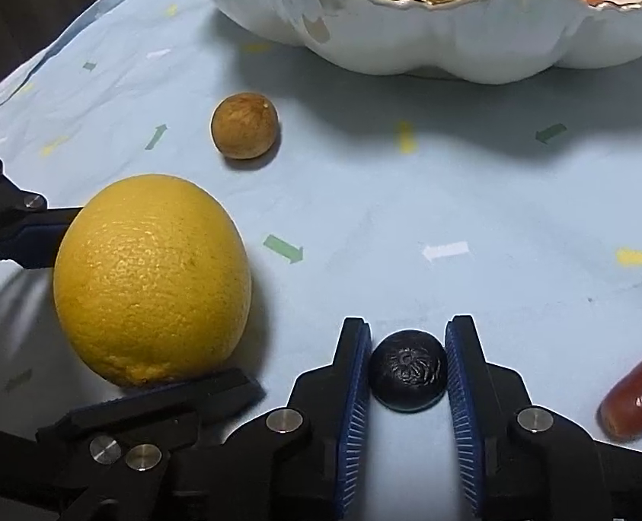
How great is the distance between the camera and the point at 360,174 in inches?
6.37

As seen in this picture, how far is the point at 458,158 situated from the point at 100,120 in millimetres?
171

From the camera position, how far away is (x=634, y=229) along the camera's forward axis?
12.8cm

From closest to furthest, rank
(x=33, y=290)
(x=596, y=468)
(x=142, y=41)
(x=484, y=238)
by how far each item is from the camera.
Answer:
1. (x=596, y=468)
2. (x=484, y=238)
3. (x=33, y=290)
4. (x=142, y=41)

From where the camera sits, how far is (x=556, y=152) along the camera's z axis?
0.151 metres

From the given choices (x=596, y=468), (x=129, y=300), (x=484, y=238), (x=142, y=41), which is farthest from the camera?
(x=142, y=41)

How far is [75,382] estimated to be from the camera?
13.8 cm

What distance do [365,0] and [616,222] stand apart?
106mm

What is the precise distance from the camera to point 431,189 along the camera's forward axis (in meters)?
0.153

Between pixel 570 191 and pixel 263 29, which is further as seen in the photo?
pixel 263 29

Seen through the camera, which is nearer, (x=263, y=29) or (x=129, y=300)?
(x=129, y=300)

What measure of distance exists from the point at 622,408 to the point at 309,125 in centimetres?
14.7

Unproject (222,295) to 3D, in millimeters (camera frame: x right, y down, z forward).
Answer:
(-23, 8, 109)

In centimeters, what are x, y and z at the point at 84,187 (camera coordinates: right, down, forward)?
(-10.5, -2.9, 18.6)

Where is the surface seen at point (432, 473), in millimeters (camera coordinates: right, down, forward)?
(26, 54, 107)

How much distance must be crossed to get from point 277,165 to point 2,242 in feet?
0.335

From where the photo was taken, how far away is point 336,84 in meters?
0.189

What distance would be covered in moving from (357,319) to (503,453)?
0.183 feet

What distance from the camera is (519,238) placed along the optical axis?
0.137m

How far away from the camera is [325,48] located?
152mm

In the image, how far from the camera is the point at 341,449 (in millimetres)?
80

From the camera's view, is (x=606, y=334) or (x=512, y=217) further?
(x=512, y=217)

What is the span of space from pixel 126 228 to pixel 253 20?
10.6 centimetres
